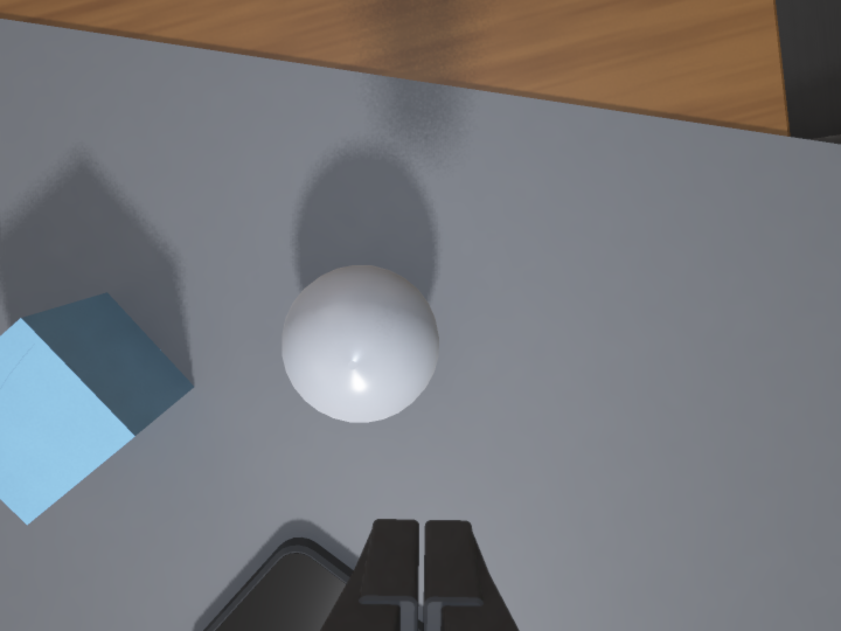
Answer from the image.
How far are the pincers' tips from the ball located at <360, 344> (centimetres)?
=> 6.0 cm
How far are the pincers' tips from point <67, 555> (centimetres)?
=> 17.3 cm
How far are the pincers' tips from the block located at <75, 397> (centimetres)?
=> 10.9 cm
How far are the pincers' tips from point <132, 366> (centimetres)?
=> 11.8 cm
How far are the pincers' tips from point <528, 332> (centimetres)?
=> 10.4 cm
